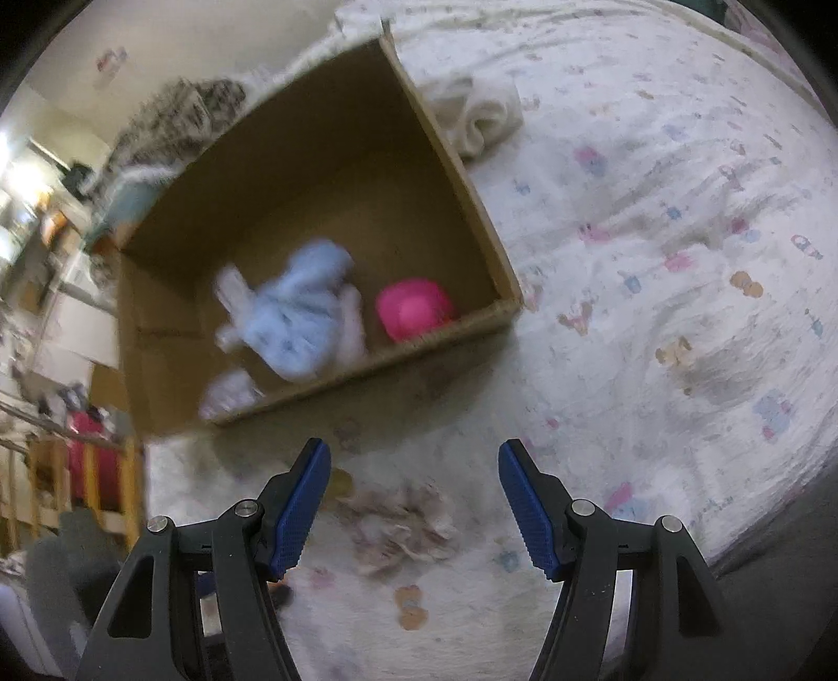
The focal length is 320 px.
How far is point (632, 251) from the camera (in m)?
0.167
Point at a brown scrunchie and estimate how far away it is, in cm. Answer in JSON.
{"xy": [399, 525], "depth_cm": 15.4}
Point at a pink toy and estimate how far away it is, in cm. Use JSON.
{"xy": [414, 308], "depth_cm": 17.6}
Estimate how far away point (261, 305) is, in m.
0.201
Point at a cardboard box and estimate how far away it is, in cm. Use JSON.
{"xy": [455, 174], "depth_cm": 11.4}
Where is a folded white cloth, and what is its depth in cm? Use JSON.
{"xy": [482, 119], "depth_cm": 20.4}
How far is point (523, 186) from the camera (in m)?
0.211
